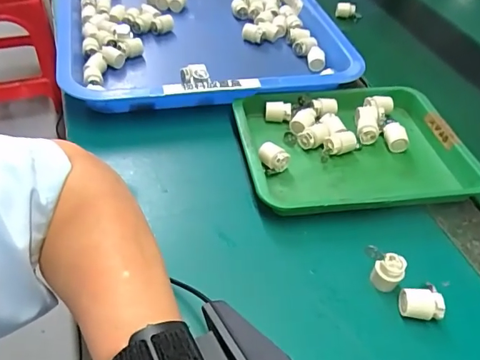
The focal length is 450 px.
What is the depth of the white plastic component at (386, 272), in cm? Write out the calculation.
Endpoints: (388, 252), (388, 292)
Actual size ≈ 3.0 cm
Size in pixels = 292 - 252 = 40 px
Depth = focal length × actual size / size in pixels = 450 × 3.0 / 40 = 33.8 cm
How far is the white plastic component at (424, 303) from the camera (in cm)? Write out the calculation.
Endpoints: (398, 304), (445, 304)
Actual size ≈ 3.5 cm
Size in pixels = 445 - 398 = 47 px
Depth = focal length × actual size / size in pixels = 450 × 3.5 / 47 = 33.5 cm
